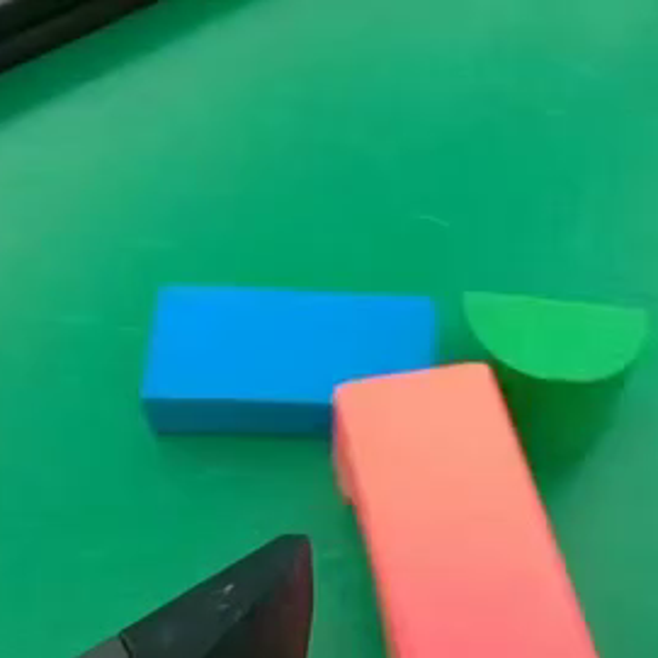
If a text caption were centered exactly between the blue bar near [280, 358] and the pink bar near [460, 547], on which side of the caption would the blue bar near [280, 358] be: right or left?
Left.
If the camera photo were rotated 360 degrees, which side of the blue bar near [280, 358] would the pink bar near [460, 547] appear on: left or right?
Right.
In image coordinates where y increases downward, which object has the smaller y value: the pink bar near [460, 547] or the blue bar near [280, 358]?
The blue bar.
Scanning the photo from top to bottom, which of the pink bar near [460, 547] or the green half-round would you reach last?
The pink bar.
